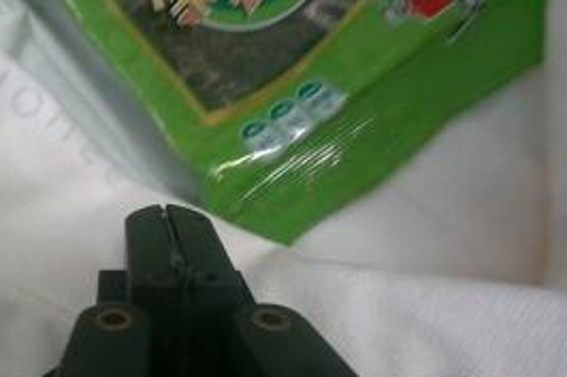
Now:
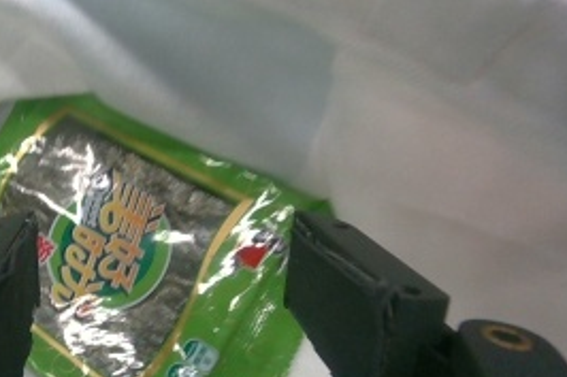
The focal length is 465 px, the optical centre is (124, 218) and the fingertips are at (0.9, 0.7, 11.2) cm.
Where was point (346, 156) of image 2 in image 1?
out of view
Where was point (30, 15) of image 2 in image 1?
out of view
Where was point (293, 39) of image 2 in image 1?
out of view
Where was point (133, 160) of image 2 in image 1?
out of view
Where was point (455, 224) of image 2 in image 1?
out of view
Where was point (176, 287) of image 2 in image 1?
[313, 20]
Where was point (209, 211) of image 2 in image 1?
out of view
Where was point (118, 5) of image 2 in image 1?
out of view
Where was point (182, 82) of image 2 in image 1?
out of view
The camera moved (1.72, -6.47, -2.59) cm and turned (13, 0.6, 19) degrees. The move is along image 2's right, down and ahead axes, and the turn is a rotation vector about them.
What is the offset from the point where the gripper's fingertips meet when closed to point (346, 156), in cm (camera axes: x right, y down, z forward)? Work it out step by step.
Same point in image 1: out of view, so can't triangulate
Estimated depth ≈ 15.5 cm
Right of the camera = (x - centre x) · depth / focal length = (346 - 124) · 15.5 / 465 = 7.4 cm
Down from the camera = (y - centre y) · depth / focal length = (156 - 218) · 15.5 / 465 = -2.1 cm
From the fingertips = (right, down, depth) - fingertips = (7.4, -2.1, 15.5) - (0.9, 0.7, 11.2) = (6.5, -2.8, 4.3) cm
Between the fingers? no
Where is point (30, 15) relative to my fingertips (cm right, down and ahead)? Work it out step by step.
Same point in image 1: out of view, so can't triangulate
Estimated depth ≈ 15.5 cm
Right of the camera = (x - centre x) · depth / focal length = (30 - 124) · 15.5 / 465 = -3.1 cm
Down from the camera = (y - centre y) · depth / focal length = (15 - 218) · 15.5 / 465 = -6.8 cm
From the fingertips = (right, down, depth) - fingertips = (-3.1, -6.8, 15.5) - (0.9, 0.7, 11.2) = (-4.0, -7.5, 4.3) cm
Between the fingers? no
